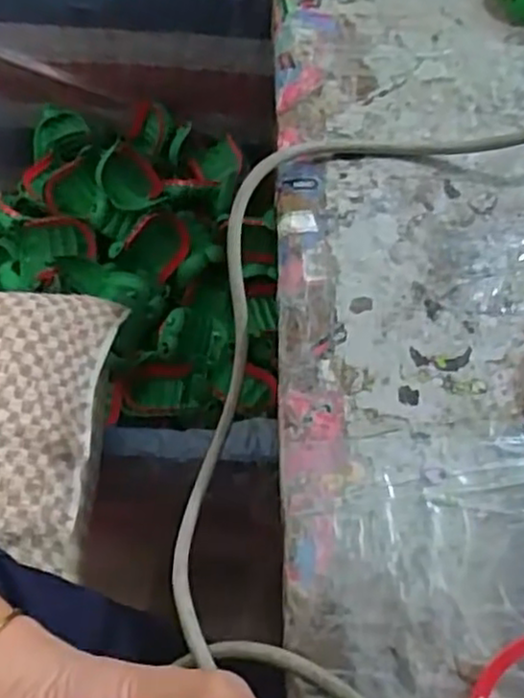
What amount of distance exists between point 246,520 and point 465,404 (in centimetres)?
44.2

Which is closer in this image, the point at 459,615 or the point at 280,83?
the point at 459,615

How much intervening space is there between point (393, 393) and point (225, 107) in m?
0.720

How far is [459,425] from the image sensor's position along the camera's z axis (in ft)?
1.070

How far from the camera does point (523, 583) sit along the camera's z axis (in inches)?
11.47

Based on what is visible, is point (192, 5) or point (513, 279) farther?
point (192, 5)

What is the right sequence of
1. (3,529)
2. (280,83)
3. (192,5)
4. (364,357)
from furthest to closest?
(192,5), (3,529), (280,83), (364,357)

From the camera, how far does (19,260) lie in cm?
94.8

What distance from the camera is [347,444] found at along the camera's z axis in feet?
1.066

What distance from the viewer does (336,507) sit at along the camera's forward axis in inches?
12.27

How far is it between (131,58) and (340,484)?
2.447ft

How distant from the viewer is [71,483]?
0.515 m

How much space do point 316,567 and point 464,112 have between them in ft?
0.886

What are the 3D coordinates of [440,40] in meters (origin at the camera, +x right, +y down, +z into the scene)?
(0.110, -0.188, 0.423)

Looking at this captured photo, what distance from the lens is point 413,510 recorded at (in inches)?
12.24

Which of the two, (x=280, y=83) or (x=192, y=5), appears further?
(x=192, y=5)

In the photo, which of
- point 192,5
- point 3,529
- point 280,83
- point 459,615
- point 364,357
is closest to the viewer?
point 459,615

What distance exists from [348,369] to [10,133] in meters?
0.875

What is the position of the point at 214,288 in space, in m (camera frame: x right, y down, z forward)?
(-0.058, -0.077, 0.906)

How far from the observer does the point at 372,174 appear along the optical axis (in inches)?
15.22

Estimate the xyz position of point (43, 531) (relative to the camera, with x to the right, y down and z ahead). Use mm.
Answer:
(-145, 123, 489)

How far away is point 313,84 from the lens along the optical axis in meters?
0.417

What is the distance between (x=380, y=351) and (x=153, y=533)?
1.261 ft
